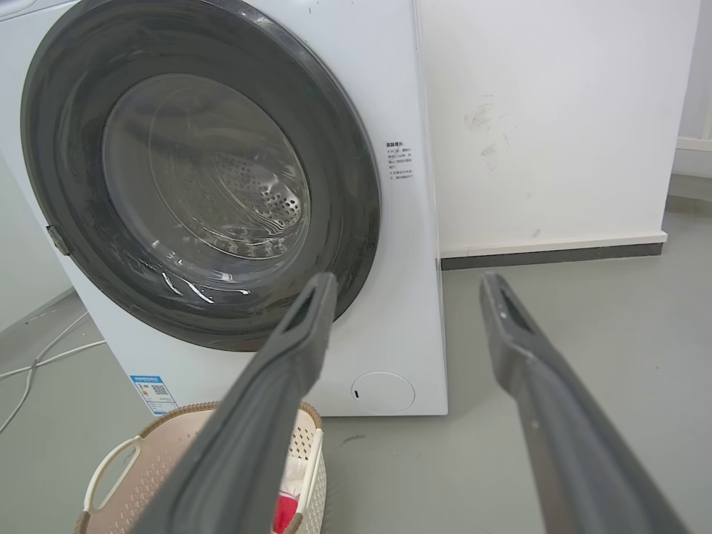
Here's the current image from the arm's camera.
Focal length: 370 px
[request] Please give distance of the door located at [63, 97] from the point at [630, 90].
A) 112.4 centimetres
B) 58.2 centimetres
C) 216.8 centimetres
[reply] A
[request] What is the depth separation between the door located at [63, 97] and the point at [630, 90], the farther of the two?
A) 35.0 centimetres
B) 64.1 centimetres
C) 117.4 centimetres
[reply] A
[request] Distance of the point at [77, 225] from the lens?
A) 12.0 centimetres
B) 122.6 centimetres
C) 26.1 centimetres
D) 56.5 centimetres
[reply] D
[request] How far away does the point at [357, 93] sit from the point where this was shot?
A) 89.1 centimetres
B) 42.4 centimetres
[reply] B
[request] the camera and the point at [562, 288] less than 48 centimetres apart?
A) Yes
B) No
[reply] B
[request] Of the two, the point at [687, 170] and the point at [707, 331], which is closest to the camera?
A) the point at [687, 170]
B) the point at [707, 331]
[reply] B
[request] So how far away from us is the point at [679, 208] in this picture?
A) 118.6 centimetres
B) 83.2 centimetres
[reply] A
